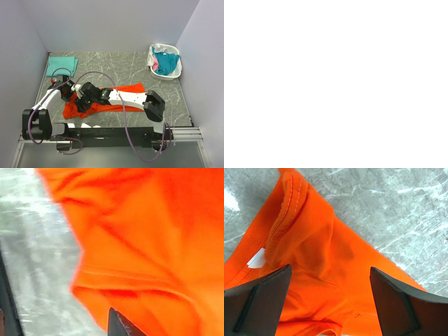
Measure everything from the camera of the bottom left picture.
Prompt: If I'm looking through this camera, how far away is the orange shirt at pixel 192,221?
Response: About 24.5 centimeters

Prompt: I want to know how far point 116,286 is from the camera.
Response: About 23.3 centimeters

Prompt: In this picture, how far from the camera is point 137,259?
Response: About 24.1 centimeters

Prompt: Compute the norm of the vector from point 126,227 to the orange shirt at pixel 192,221.
Response: About 4.7 centimeters

